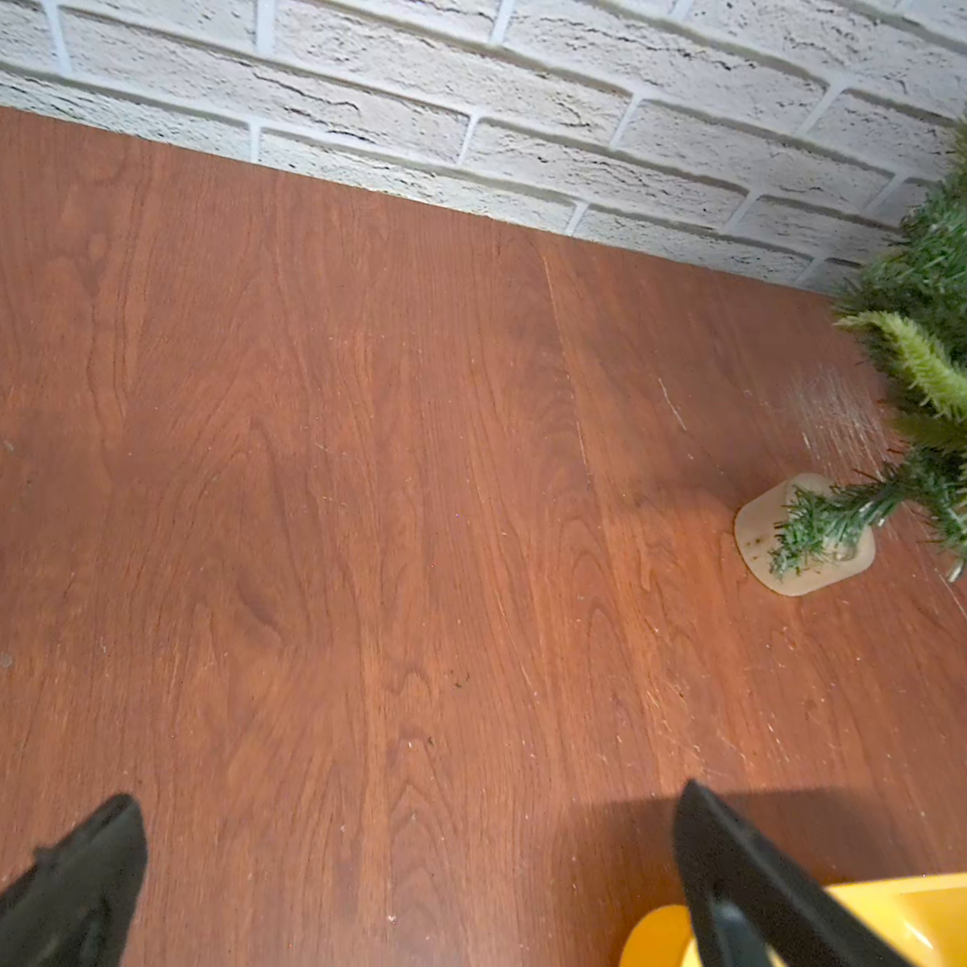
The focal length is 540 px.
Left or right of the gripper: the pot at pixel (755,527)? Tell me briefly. right
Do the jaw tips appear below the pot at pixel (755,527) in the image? Yes.
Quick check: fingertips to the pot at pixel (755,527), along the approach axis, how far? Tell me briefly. 29.2 centimeters or so.
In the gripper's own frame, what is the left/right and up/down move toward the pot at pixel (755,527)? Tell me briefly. It's 25.8 centimeters right and 11.4 centimeters down.
